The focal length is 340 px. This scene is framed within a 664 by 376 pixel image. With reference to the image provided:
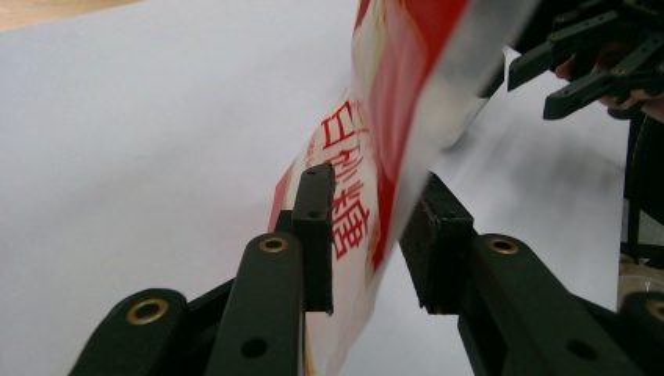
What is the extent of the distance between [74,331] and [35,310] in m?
0.02

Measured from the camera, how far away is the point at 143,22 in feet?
1.04

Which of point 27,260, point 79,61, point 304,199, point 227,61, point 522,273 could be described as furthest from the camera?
point 227,61

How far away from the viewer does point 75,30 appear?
0.29m

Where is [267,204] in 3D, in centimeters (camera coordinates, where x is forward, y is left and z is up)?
(23.5, 4.4, -1.2)

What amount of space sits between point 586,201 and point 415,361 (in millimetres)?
267

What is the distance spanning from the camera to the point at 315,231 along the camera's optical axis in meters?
0.08

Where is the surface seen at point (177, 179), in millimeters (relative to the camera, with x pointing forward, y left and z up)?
(228, 103, 5)

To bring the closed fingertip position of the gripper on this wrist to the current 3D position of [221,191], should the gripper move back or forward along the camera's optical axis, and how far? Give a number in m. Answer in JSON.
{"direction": "forward", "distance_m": 0.119}

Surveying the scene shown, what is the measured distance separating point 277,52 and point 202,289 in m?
0.25

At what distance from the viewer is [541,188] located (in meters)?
0.33

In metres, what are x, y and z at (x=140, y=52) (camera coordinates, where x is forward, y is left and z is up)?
(0.292, 0.165, 0.117)

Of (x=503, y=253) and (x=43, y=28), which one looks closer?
(x=503, y=253)

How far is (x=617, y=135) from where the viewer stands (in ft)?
1.45

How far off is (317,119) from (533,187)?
8.64 inches

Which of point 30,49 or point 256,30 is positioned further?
point 256,30

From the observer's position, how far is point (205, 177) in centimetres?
23.4

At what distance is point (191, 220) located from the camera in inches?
8.37

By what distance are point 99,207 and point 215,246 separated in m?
0.07

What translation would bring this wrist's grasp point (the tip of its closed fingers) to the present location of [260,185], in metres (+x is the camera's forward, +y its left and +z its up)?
(0.131, 0.061, 0.008)

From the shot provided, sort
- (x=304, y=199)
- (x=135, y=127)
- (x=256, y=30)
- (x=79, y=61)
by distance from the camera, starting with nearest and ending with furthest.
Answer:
(x=304, y=199), (x=135, y=127), (x=79, y=61), (x=256, y=30)

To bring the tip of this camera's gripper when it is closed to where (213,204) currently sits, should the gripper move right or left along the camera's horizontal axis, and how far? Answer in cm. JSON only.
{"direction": "left", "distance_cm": 8.8}

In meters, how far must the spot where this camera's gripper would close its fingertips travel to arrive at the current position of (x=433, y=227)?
0.04

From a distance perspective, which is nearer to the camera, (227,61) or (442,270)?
(442,270)

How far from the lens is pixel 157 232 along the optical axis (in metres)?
0.20

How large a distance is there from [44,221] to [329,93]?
9.44 inches

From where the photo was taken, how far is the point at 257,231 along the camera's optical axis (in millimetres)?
221
